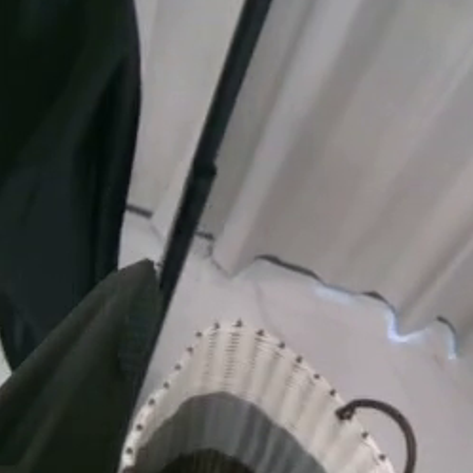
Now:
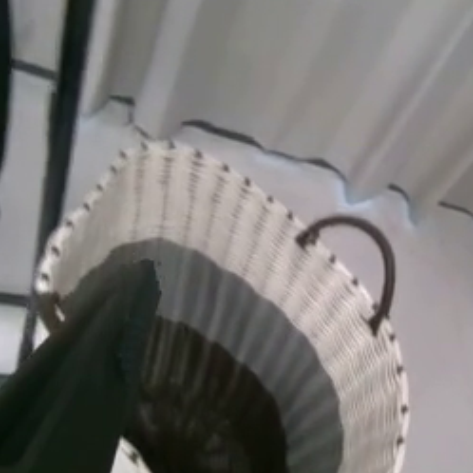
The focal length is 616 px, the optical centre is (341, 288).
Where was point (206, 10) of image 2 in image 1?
[282, 173]
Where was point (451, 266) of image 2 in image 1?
out of view
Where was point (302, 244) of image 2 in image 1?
[341, 417]
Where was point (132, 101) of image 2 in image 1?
[212, 236]
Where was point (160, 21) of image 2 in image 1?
[243, 180]
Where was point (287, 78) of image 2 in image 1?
[349, 227]
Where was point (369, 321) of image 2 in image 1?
out of view
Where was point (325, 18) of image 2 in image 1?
[385, 183]
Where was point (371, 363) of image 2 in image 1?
out of view
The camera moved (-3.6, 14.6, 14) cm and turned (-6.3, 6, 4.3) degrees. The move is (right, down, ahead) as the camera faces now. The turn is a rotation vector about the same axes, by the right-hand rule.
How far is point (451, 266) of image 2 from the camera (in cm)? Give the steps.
In image 1: out of view, so can't triangulate
Depth ≈ 160.5 cm
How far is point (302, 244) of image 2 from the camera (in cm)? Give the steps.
In image 1: (341, 417)
Lens distortion: small
With the camera's turn undone = (341, 417) rotated by (6.3, -6, -4.3) degrees = (284, 350)
Parallax in y = 350 − 244 = 106 px
Pixels from centre = 350 − 288 = 62 px
Depth = (focal length × move down − pixels from centre × move ahead) ÷ parallax = (616 × 14.6 − 62 × 14) ÷ 106 = (8993.6 − 868) ÷ 106 = 8125.6 ÷ 106 = 76.7 cm
